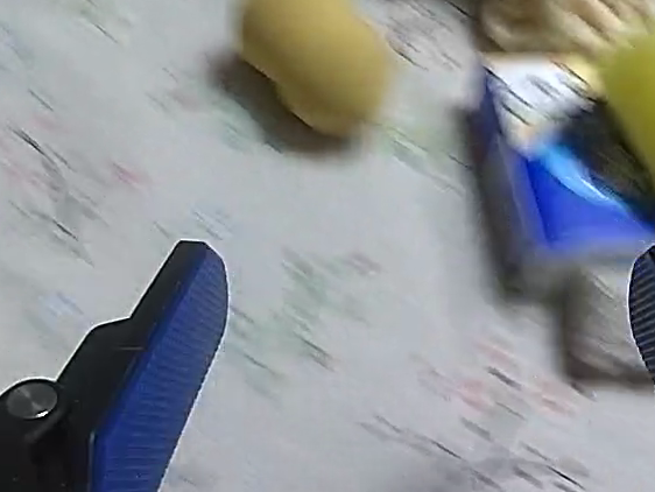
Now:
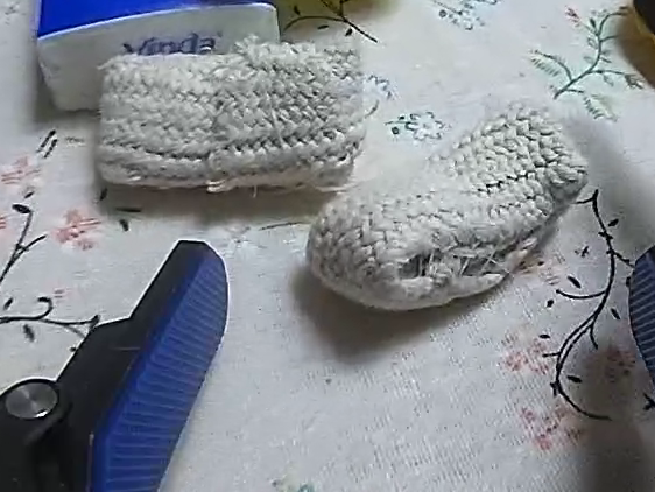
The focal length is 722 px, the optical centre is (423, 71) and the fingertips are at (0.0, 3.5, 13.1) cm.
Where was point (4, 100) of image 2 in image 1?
[463, 278]
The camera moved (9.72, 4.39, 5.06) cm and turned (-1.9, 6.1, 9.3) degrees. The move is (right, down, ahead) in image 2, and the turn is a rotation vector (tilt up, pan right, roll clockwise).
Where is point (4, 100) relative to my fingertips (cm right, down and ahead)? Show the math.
Same point in image 1: (463, 278)
Lens distortion: too large to triangulate
Estimated depth ≈ 14.9 cm
Right of the camera ≈ -9.9 cm
Down from the camera ≈ 0.7 cm
From the fingertips = (right, down, depth) - fingertips = (-9.9, 0.7, 14.9) - (0.0, 3.5, 13.1) = (-9.9, -2.8, 1.8) cm
Is that point where the fingertips would close? no
